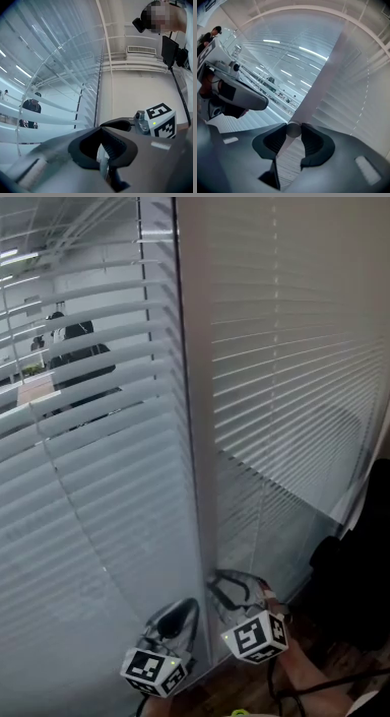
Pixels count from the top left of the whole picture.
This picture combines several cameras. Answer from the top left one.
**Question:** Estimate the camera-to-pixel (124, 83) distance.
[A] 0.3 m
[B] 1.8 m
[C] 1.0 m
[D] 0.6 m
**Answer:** [B]

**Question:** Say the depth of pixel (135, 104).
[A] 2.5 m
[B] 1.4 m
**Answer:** [B]

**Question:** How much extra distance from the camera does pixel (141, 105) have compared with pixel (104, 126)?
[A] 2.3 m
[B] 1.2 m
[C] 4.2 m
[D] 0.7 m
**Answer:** [B]

